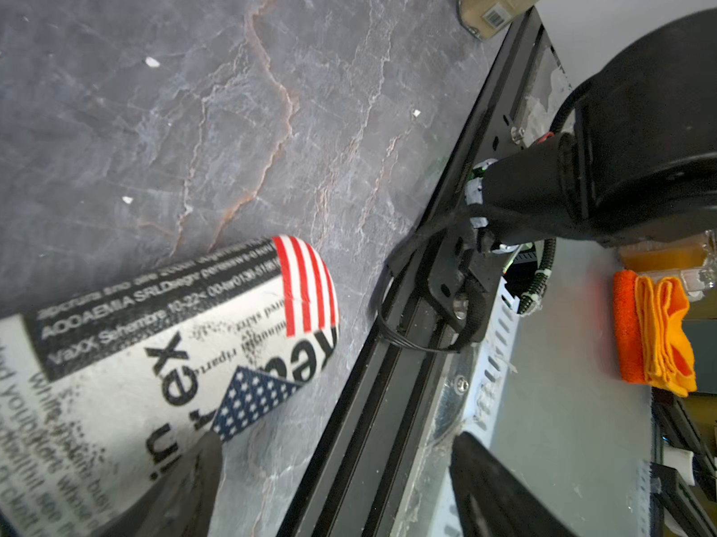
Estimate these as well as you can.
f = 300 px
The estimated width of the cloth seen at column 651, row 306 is 83mm.
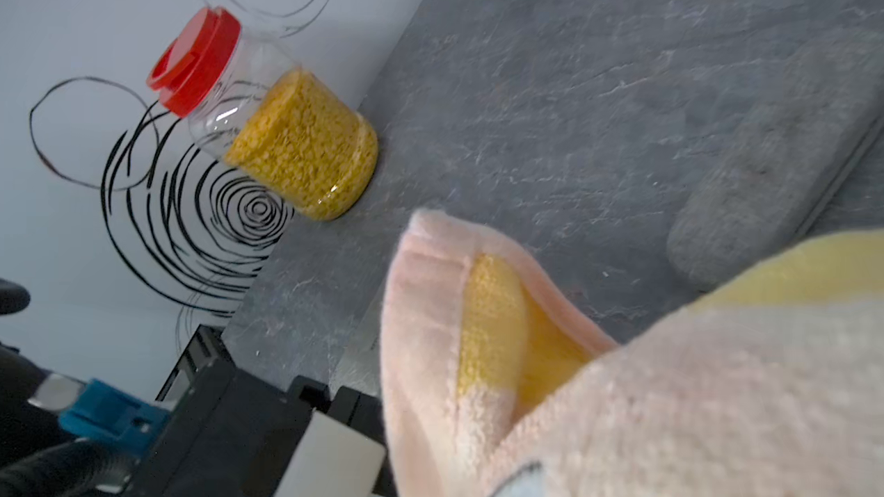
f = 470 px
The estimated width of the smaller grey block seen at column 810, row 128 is 64mm.
